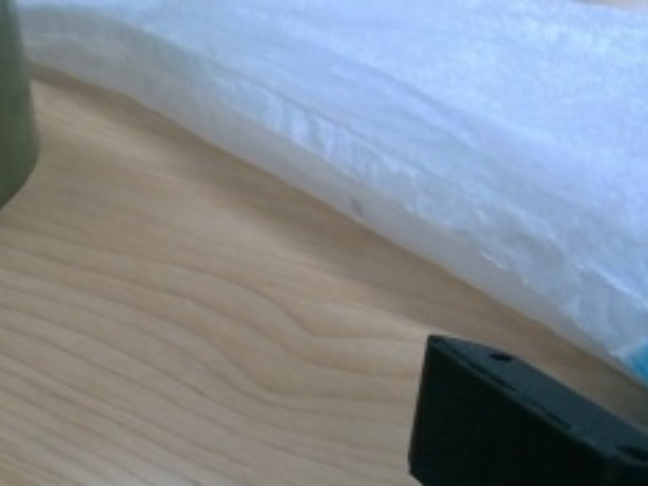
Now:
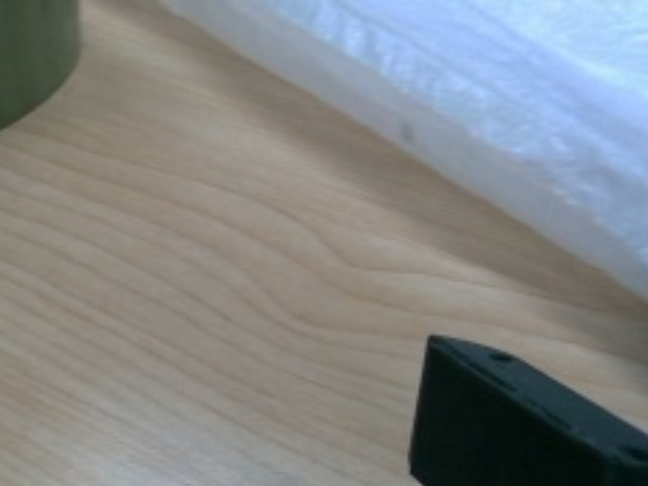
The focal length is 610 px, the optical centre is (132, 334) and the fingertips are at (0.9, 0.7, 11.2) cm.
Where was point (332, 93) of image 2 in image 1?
[289, 174]
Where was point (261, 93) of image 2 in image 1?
[226, 177]
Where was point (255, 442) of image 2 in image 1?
out of view
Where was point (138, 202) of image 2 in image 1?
[116, 288]
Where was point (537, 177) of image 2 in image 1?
[468, 245]
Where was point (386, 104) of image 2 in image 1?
[335, 184]
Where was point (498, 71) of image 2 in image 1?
[425, 151]
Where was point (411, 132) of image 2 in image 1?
[360, 207]
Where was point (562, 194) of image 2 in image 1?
[491, 259]
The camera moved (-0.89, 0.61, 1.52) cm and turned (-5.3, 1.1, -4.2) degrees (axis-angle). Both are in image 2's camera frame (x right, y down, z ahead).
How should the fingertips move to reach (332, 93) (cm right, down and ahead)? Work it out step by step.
Same point in image 1: (289, 174)
Lens distortion: small
Without the rotation = (289, 174) rotated by (5.3, -1.1, 4.2) degrees = (294, 125)
Disparity in x = 294 − 332 = -38 px
Pixels from centre = 294 − 132 = 162 px
Depth = (focal length × move right − pixels from centre × move ahead) ÷ disparity = (610 × (-0.89) − 162 × 1.52) ÷ (-38) = (-542.9 − 246.24) ÷ (-38) = -789.14 ÷ (-38) = 20.8 cm
Right of the camera = (x − centre x) × depth ÷ focal length = (332 − 132) × 20.8 ÷ 610 = 6.8 cm
Down from the camera = (y − centre y) × depth ÷ focal length = (93 − 334) × 20.8 ÷ 610 = -8.2 cm
Offset = (right, down, depth) − fingertips = (6.8, -8.2, 20.8) − (0.9, 0.7, 11.2) = (5.9, -8.9, 9.6) cm
Between the fingers? no
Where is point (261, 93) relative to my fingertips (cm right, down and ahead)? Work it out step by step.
Same point in image 1: (226, 177)
Lens distortion: small
Without the rotation = (226, 177) rotated by (5.3, -1.1, 4.2) degrees = (230, 123)
Disparity in x = 230 − 261 = -31 px
Pixels from centre = 230 − 132 = 98 px
Depth = (focal length × move right − pixels from centre × move ahead) ÷ disparity = (610 × (-0.89) − 98 × 1.52) ÷ (-31) = (-542.9 − 148.96) ÷ (-31) = -691.86 ÷ (-31) = 22.3 cm
Right of the camera = (x − centre x) × depth ÷ focal length = (261 − 132) × 22.3 ÷ 610 = 4.7 cm
Down from the camera = (y − centre y) × depth ÷ focal length = (93 − 334) × 22.3 ÷ 610 = -8.8 cm
Offset = (right, down, depth) − fingertips = (4.7, -8.8, 22.3) − (0.9, 0.7, 11.2) = (3.8, -9.5, 11.1) cm
Between the fingers? no
